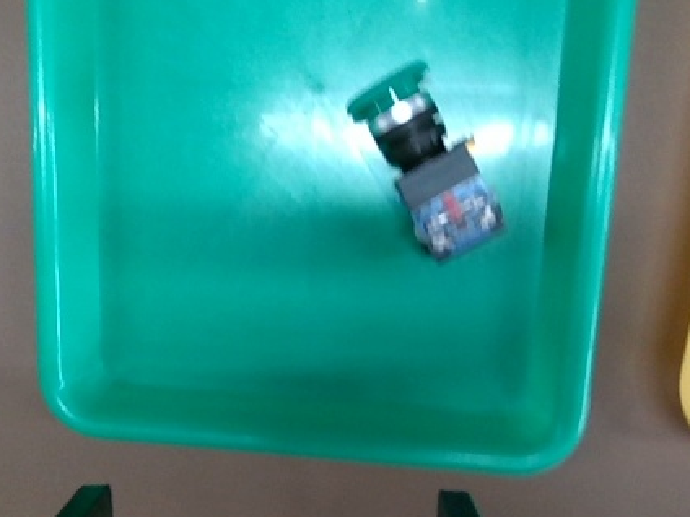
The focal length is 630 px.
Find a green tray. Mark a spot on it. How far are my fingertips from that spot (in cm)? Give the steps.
Where the fingertips would meet: at (280, 513), depth ≈ 16.4 cm
Green tray: at (67, 218), depth ≈ 29.2 cm
Forward = object depth − fingertip depth = 29.2 − 16.4 = 12.8 cm
Right of the fingertips ≈ -10.7 cm
Down from the fingertips ≈ -9.0 cm
Distance = √(forward² + right² + down²) = √(12.8² + (-10.7)² + (-9.0)²) = 19.0 cm
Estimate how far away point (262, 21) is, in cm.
28.2
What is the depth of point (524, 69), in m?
0.273
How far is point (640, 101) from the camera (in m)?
0.270
